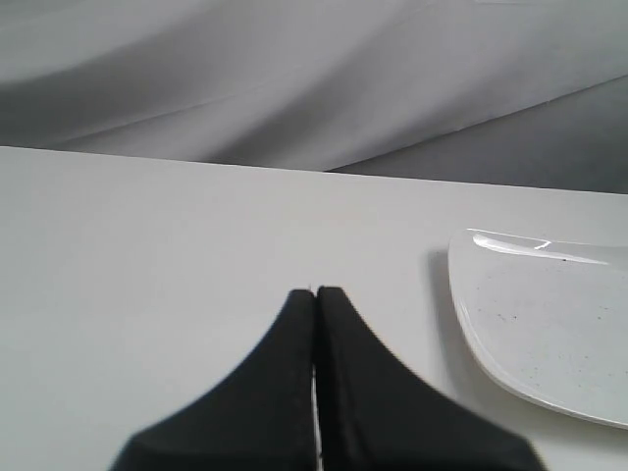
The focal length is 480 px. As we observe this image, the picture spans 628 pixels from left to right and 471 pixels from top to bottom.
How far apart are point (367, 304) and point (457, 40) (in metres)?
0.474

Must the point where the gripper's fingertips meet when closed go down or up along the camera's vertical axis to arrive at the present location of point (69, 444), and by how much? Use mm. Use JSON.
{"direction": "down", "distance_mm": 106}

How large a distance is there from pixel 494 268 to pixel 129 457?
0.452m

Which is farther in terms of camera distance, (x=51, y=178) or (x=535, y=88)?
(x=535, y=88)

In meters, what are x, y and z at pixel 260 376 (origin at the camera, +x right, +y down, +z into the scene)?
(-0.008, 0.025, 0.076)

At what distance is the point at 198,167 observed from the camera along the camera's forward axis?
62.1 centimetres

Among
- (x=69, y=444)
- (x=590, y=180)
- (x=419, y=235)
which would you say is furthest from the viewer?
(x=590, y=180)

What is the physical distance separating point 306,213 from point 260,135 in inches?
10.41

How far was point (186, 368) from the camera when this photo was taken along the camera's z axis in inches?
13.52

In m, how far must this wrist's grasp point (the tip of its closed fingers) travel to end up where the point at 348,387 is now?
0.048

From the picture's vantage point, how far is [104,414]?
1.014 ft

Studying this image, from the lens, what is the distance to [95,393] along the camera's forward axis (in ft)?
1.057

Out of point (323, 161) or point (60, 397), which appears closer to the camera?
point (60, 397)

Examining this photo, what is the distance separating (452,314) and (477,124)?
1.512 feet

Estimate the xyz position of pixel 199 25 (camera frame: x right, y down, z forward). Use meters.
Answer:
(-0.158, -0.265, 0.684)

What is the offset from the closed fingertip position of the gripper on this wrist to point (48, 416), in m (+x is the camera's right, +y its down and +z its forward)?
(-0.167, 0.095, 0.186)

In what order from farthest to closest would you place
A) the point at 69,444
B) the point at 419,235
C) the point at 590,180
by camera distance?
the point at 590,180 → the point at 419,235 → the point at 69,444

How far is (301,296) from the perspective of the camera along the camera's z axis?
11.2 centimetres

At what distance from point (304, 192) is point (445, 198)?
17.0cm

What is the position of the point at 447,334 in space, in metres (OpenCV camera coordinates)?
(0.108, 0.096, 0.386)

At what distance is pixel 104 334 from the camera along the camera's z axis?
368mm

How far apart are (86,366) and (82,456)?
0.071 m

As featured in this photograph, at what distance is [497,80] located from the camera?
2.447 feet

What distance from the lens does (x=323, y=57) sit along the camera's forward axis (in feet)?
2.309

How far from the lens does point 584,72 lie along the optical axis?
29.67 inches

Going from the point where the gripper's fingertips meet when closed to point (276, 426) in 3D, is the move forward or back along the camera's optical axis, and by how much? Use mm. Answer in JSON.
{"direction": "back", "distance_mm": 61}
